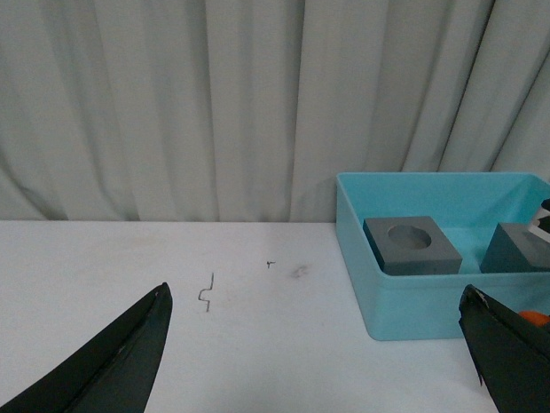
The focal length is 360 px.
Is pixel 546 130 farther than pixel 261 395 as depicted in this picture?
Yes

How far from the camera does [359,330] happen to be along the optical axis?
1.330ft

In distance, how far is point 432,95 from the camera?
474 millimetres

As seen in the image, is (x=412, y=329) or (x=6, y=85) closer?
(x=412, y=329)

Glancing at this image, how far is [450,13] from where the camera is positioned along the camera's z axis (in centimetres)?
42.2

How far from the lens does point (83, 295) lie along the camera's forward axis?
451 mm

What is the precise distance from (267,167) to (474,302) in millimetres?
455

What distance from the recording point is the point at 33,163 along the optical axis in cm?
53.3

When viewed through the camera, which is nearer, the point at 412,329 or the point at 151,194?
the point at 412,329

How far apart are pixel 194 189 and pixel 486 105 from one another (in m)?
0.437

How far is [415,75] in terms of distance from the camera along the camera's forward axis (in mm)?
473

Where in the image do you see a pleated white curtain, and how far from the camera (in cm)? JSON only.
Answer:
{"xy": [171, 102], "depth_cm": 47.5}

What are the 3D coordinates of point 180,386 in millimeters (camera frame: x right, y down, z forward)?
(-93, 178, 344)

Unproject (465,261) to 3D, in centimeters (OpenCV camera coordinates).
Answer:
(27.9, 8.1, 51.4)

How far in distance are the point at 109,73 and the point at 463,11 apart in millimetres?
436

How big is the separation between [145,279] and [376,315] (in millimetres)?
303

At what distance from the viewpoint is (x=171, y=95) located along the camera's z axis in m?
0.470

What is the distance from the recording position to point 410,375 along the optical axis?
14.04 inches
